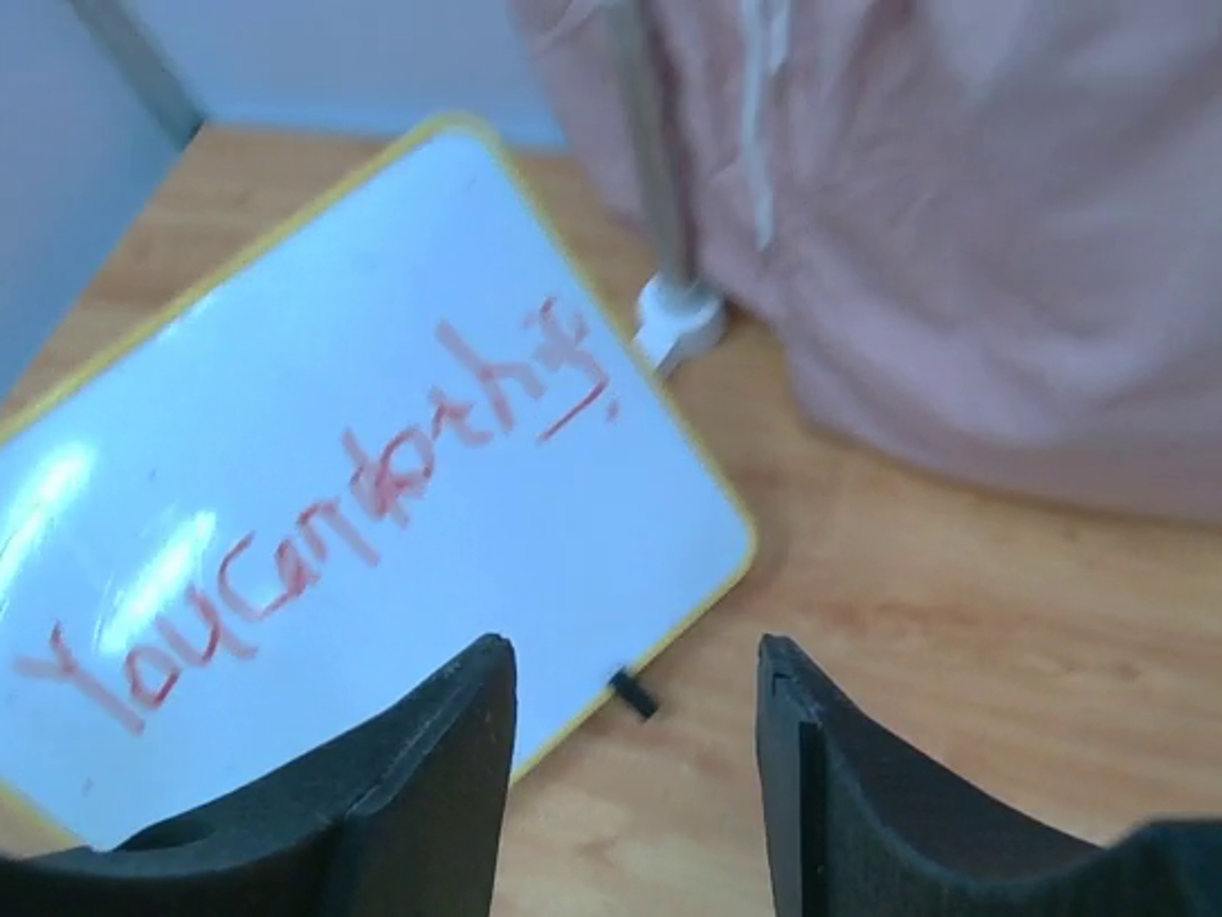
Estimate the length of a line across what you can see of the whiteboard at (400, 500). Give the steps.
Physical span ≈ 34.2 cm
Endpoints: (0, 785), (626, 340)
Span in pixels = √((626 - 0)² + (785 - 340)²) = 768 px
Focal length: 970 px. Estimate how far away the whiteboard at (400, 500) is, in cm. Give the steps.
Depth = focal length · physical span / span in pixels = 970 · 34.2 / 768 = 43.2 cm
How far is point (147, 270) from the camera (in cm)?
80.6
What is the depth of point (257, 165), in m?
0.848
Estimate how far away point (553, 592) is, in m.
0.495
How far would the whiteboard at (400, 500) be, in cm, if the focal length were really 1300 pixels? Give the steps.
Depth = focal length · physical span / span in pixels = 1300 · 34.2 / 768 = 57.9 cm
